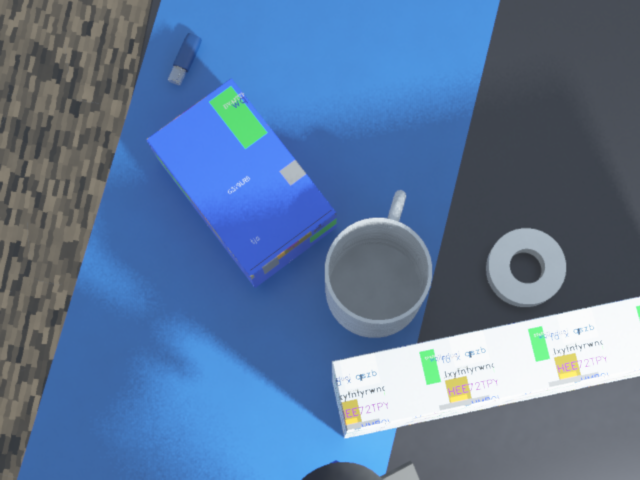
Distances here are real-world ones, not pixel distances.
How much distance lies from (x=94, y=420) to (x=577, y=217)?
1.567 ft

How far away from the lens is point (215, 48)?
43.18 inches

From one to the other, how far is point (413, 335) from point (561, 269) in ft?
0.478

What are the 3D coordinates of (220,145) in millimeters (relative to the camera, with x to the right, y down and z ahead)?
(-88, -83, 1013)

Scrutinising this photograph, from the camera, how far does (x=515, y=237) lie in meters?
1.039

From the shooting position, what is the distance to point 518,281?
3.383 ft

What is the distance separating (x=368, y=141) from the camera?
1077 millimetres

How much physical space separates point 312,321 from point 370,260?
0.077 m

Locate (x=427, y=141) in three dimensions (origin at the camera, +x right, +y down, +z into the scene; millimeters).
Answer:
(101, -92, 1077)

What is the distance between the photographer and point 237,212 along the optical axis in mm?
1001

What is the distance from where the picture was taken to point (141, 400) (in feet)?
3.389

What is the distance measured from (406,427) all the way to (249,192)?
0.252m

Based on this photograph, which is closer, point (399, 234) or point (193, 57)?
point (399, 234)

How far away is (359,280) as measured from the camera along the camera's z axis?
1.048 metres

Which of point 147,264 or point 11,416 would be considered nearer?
point 147,264

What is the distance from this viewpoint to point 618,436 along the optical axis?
3.354 ft

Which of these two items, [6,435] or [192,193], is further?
[6,435]
